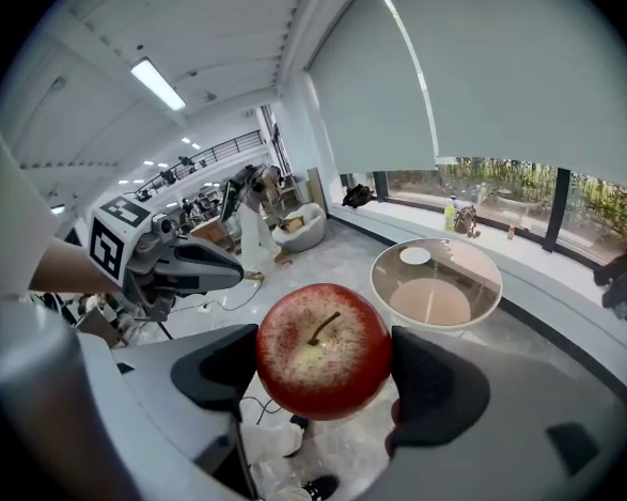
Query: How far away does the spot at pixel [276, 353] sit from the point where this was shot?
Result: approx. 0.07 m
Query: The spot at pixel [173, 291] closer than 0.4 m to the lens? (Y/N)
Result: Y
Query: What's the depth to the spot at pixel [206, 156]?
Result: approx. 6.07 m
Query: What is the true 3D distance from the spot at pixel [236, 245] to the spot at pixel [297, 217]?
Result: approx. 2.02 m
